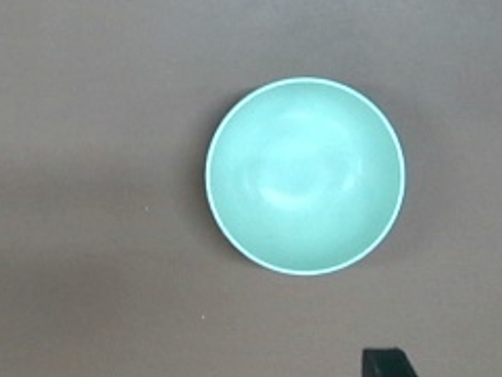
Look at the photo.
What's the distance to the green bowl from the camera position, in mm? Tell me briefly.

The green bowl sits 580 millimetres from the camera.

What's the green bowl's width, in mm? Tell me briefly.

Side to side, the width of the green bowl is about 136 millimetres.

